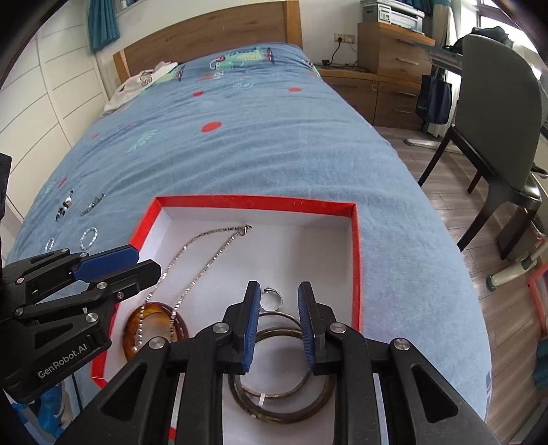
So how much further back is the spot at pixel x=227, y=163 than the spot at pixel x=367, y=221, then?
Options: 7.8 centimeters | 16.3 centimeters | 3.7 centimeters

7.8 centimeters

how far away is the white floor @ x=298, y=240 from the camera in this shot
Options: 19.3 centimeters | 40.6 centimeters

19.3 centimeters

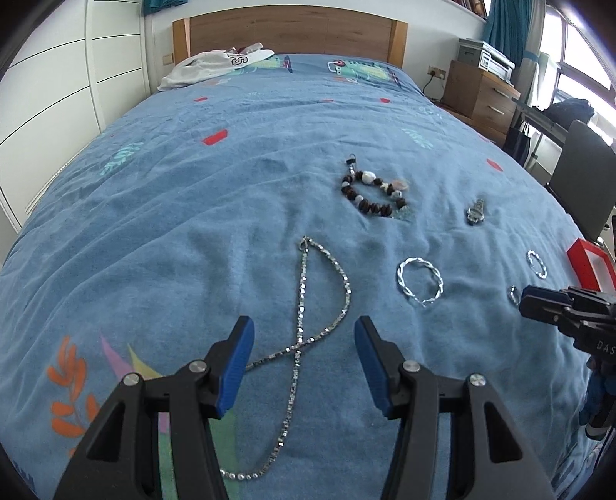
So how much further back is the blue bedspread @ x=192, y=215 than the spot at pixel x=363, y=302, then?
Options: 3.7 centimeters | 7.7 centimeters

3.7 centimeters

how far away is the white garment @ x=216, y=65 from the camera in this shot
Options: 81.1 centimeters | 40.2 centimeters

81.1 centimeters

